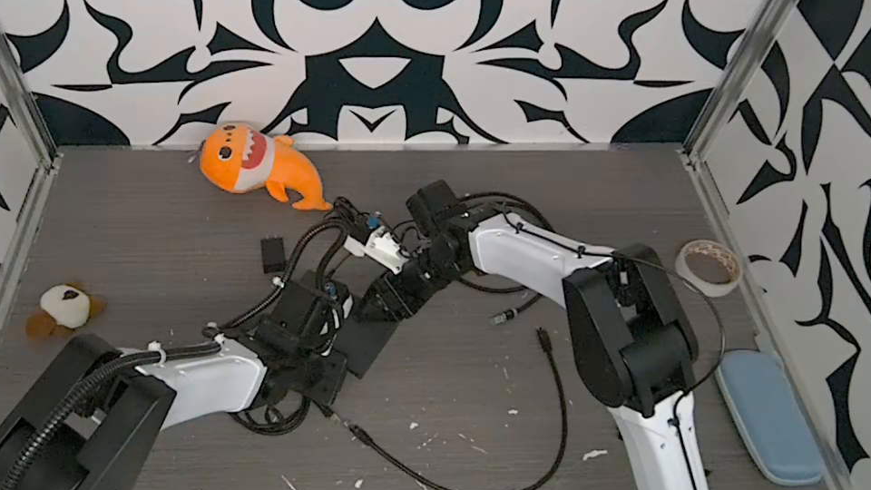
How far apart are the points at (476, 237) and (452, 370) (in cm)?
27.2
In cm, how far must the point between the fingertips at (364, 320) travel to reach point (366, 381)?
9.0
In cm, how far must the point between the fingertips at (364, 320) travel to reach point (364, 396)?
11.5
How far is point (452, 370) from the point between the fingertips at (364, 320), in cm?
14.4
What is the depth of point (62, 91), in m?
1.188
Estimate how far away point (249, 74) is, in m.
1.165
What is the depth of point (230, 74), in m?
1.169
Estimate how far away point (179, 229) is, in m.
1.196
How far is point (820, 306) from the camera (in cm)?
97.2
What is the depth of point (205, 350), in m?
0.630
